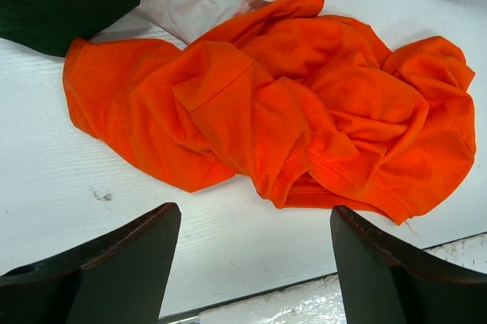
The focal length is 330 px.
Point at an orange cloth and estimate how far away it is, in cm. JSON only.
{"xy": [291, 98], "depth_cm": 26.2}
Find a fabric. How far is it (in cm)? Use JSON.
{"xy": [51, 4], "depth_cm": 22.9}
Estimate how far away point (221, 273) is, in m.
0.36
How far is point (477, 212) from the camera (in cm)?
43.2
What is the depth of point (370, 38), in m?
0.34
